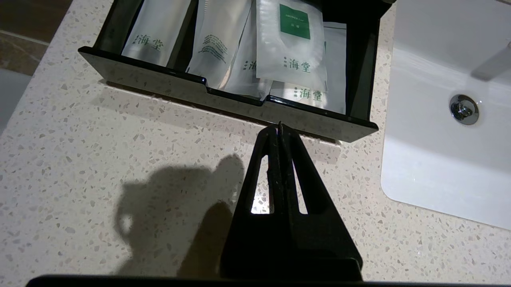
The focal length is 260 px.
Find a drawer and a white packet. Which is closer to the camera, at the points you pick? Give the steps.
Drawer: at (132, 73), depth ~ 18.3 cm
White packet: at (158, 22), depth ~ 21.0 cm
Comparison: 18.3 < 21.0
Closer to the camera: drawer
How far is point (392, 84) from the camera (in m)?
0.44
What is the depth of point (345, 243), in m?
0.07
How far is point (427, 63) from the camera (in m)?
0.46
